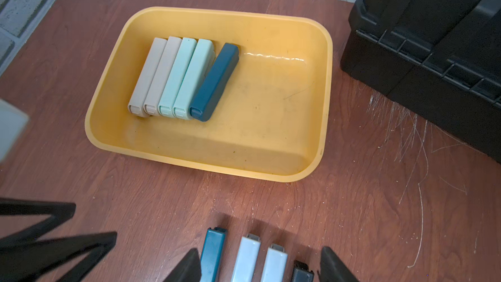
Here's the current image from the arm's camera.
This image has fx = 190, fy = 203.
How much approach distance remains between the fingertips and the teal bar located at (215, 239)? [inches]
4.8 inches.
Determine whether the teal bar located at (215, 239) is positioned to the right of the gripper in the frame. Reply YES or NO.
NO.
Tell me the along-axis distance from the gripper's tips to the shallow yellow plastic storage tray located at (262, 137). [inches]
9.5 inches.
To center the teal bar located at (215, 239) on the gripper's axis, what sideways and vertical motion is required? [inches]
Left by 2.7 inches, down by 5.1 inches.
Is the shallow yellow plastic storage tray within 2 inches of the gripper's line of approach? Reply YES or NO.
YES.
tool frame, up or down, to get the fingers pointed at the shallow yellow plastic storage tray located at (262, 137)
Down.
